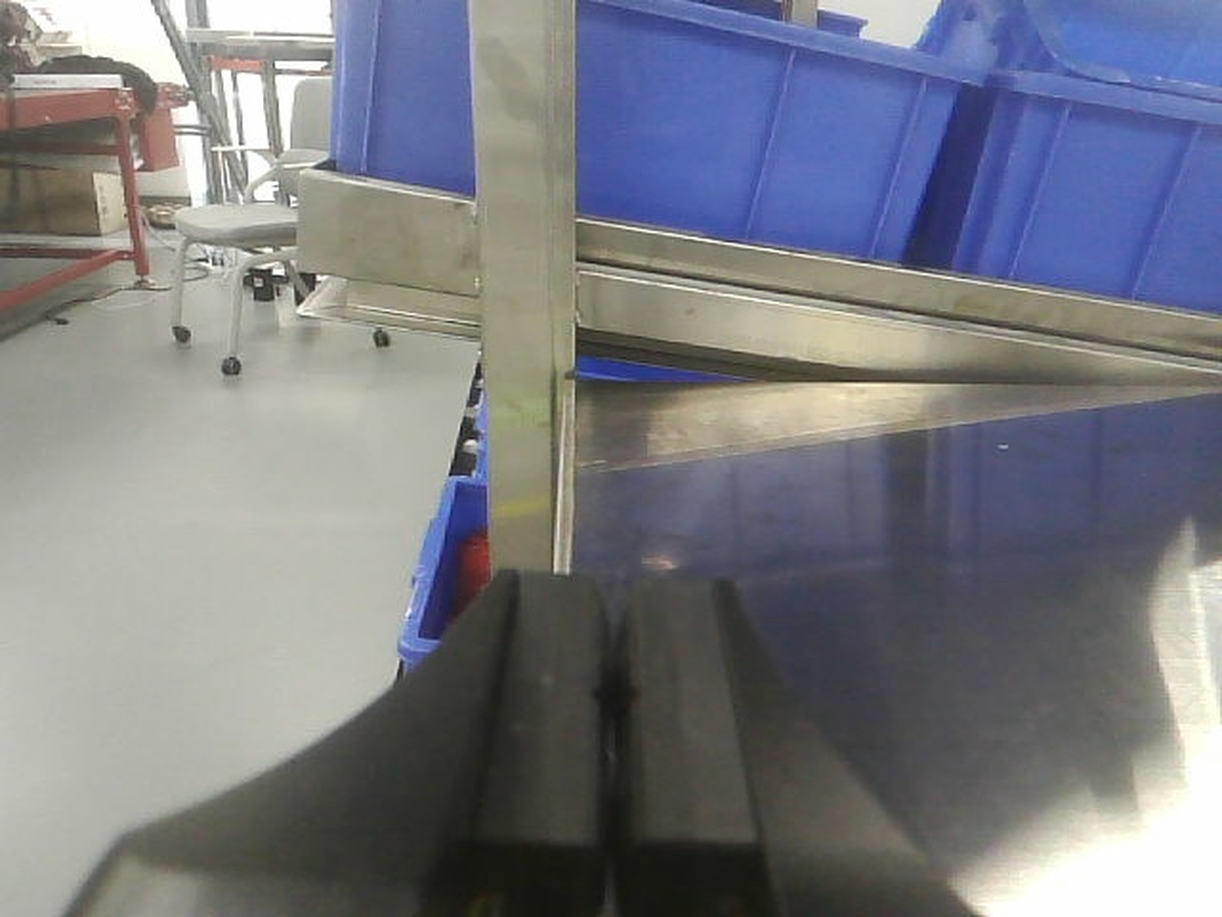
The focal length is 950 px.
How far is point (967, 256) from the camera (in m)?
0.725
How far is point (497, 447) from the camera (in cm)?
65.1
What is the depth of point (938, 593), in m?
0.386
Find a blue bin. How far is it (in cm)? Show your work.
Pixel: (1093, 180)
Opposite edges: (1066, 286), (1099, 85)
Size in pixels = √((1099 - 1066)² + (286 - 85)²) = 204 px
True size ≈ 14.5 cm
Distance = focal length × true size / size in pixels = 950 × 14.5 / 204 = 67.5 cm
